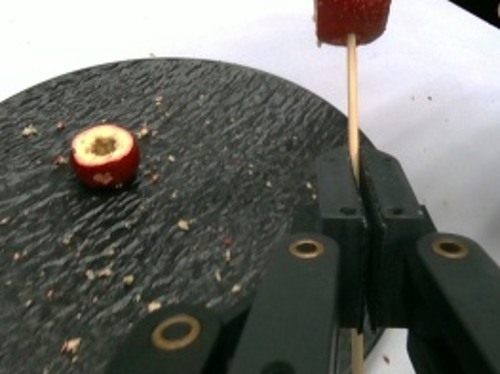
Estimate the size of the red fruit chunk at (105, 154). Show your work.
True span: about 3.1 cm
Edge pixels: (105, 124), (105, 187)
Span in pixels = 187 - 124 = 63 px
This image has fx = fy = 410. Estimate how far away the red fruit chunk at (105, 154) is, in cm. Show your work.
Distance = focal length * true span / span in pixels = 410 * 3.1 / 63 = 20.2 cm
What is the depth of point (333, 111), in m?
0.249
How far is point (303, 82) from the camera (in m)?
0.304
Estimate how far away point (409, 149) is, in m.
0.275
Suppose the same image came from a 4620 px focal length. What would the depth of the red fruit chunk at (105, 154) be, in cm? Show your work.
Distance = focal length * true span / span in pixels = 4620 * 3.1 / 63 = 227.3 cm
